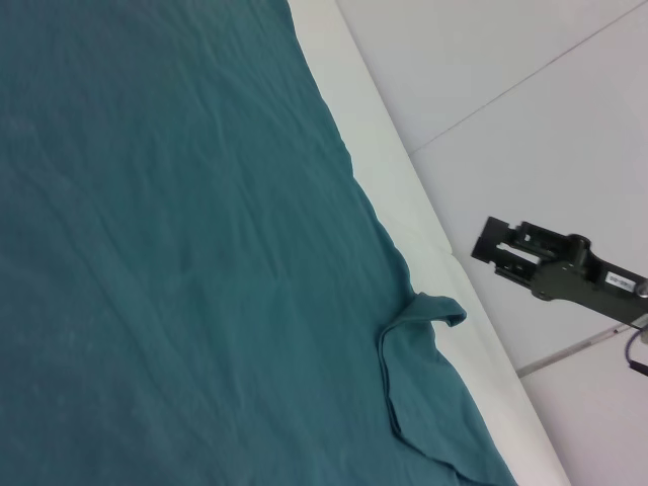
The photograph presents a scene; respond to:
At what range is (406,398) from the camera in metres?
0.472

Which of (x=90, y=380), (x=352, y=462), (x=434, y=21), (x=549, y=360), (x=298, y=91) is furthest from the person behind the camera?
(x=434, y=21)

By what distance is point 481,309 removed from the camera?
86.5 cm

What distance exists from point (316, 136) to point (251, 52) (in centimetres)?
10.2

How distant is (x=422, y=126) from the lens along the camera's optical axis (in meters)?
0.984

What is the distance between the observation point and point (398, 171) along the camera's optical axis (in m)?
0.869

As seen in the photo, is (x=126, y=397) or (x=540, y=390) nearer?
(x=126, y=397)

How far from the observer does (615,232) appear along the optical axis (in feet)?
2.649

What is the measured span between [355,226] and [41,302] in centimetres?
38.1

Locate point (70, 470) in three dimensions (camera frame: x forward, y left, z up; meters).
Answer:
(0.210, 0.083, -0.075)

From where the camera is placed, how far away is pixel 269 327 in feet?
1.198

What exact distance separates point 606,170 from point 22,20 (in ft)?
2.406

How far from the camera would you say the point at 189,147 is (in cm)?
39.9

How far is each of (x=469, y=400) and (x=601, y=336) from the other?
1.171ft

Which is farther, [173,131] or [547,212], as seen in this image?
[547,212]

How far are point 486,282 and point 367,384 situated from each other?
502 mm

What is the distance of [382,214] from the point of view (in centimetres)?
69.2

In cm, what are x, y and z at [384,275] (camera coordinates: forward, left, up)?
(57.9, -6.3, -2.7)

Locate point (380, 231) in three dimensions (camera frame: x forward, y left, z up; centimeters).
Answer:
(62.7, -6.4, 1.6)

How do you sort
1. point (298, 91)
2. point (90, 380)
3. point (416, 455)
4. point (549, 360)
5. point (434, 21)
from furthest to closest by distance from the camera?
point (434, 21) > point (549, 360) > point (298, 91) > point (416, 455) > point (90, 380)

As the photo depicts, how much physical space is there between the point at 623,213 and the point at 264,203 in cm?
56.1

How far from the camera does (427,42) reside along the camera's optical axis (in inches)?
39.42

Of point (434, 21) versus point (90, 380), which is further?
point (434, 21)
